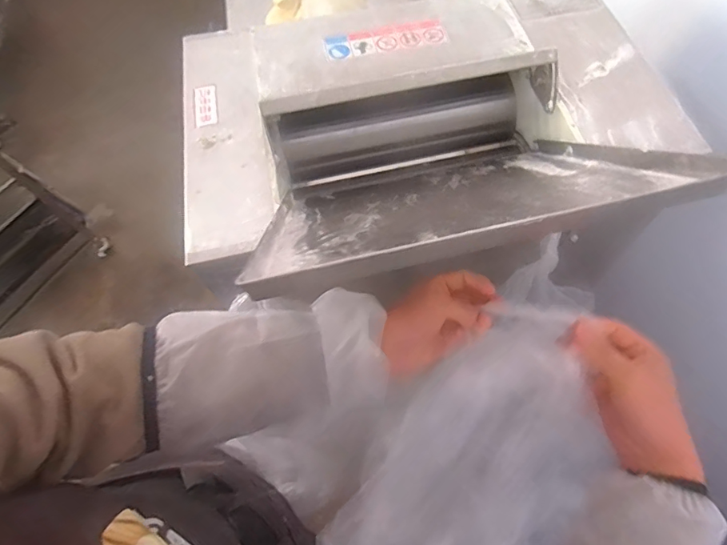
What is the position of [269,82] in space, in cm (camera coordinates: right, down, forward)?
(-11.8, -24.0, 57.5)

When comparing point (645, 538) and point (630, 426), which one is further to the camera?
point (630, 426)

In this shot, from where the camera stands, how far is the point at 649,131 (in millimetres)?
485

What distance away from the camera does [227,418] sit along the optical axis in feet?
1.33

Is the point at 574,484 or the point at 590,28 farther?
the point at 590,28

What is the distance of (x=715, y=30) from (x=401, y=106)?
0.52 m

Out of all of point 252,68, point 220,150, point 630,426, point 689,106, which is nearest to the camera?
point 630,426

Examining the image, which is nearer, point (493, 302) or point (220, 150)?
point (493, 302)

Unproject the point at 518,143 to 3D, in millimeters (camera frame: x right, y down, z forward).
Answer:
(238, -198, 673)

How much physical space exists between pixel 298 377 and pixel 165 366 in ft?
0.35

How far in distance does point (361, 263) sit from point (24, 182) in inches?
68.82

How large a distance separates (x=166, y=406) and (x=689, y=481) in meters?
0.42

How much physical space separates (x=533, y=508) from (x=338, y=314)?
0.28 m

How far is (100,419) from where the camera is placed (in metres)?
0.37

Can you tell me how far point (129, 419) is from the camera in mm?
380

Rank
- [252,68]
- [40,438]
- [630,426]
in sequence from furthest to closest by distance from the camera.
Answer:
[252,68] > [630,426] > [40,438]

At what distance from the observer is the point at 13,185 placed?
1.55 metres

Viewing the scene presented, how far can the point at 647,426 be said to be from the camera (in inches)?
14.91

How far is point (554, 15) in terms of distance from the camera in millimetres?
582

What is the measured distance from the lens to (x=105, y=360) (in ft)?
1.25

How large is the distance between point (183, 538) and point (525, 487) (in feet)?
1.06

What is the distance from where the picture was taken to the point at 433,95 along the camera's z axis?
2.102 ft

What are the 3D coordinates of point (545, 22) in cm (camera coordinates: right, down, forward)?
(24.6, -33.8, 57.6)
